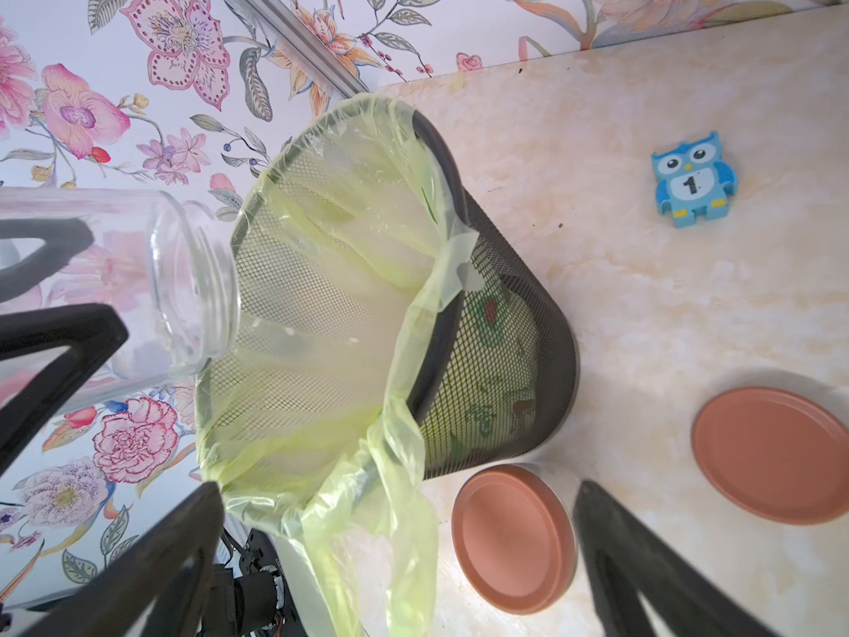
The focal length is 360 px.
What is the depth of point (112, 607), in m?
0.061
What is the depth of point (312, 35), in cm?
62.1
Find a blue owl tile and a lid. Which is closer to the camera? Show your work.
Blue owl tile: pixel (696, 182), depth: about 30.5 cm
Lid: pixel (778, 454), depth: about 23.7 cm
Depths: 23.7 < 30.5
Closer to the camera: lid
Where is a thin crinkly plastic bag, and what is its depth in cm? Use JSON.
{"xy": [353, 244], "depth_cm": 31.4}
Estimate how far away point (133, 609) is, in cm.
6.6
